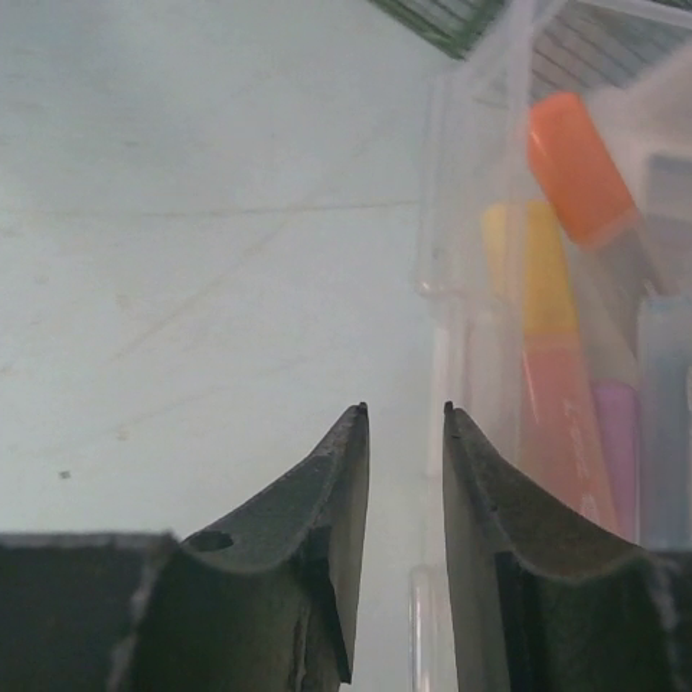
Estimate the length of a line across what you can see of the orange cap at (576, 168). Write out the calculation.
Real size ≈ 2.6 cm
Edge pixels: (541, 187), (609, 152)
Size in the image = √((609 − 541)² + (187 − 152)²) = 76 px
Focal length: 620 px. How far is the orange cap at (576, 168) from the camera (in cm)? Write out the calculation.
Depth = focal length × real size ÷ size in the image = 620 × 2.6 ÷ 76 = 21.2 cm
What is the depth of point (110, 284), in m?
0.29
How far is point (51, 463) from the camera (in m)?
0.28
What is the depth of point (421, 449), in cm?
33.4
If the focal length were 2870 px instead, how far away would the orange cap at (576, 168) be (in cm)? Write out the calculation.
Depth = focal length × real size ÷ size in the image = 2870 × 2.6 ÷ 76 = 98.2 cm
